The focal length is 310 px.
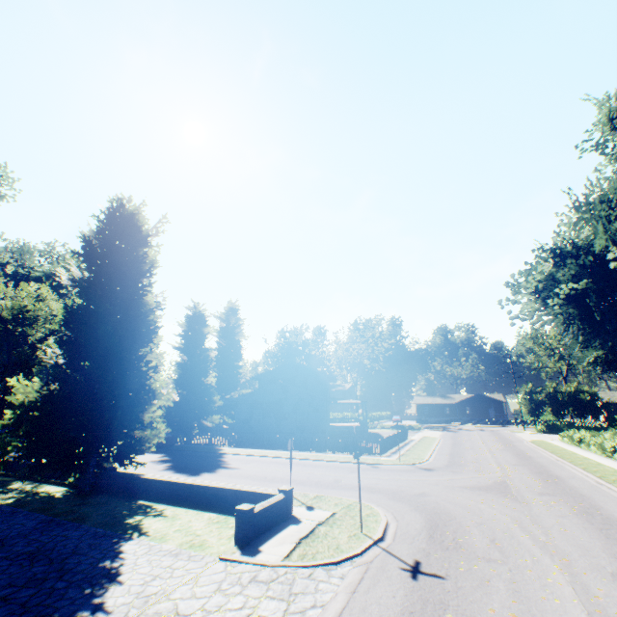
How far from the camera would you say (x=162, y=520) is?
36.2 ft

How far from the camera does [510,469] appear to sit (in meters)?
19.6

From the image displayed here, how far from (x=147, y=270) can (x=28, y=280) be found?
44814 mm

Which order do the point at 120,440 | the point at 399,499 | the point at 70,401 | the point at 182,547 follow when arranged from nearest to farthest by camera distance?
the point at 182,547 < the point at 399,499 < the point at 70,401 < the point at 120,440

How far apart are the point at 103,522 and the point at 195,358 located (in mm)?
25578

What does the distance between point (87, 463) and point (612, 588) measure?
18045 mm

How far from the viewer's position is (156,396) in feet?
51.3

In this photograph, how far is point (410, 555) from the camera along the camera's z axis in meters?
8.28

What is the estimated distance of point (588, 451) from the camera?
85.5 feet

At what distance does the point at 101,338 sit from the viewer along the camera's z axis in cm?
1544

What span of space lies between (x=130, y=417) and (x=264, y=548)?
914 centimetres

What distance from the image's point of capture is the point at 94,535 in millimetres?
9734

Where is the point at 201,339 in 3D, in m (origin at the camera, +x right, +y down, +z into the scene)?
(-12.41, 3.65, 35.94)

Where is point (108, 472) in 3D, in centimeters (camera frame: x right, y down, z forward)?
(-991, 815, 1529)

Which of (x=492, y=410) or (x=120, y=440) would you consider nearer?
(x=120, y=440)

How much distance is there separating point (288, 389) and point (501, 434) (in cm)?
3124

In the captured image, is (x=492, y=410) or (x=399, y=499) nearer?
(x=399, y=499)

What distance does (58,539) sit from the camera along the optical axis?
947 cm

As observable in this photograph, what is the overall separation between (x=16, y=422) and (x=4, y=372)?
5939cm

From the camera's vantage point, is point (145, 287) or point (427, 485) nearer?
point (427, 485)

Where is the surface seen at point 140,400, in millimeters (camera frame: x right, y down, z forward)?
(-8589, 4700, 15750)

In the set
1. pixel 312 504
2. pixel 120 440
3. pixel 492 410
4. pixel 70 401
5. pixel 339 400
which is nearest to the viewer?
pixel 312 504

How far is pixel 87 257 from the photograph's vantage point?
51.9 feet
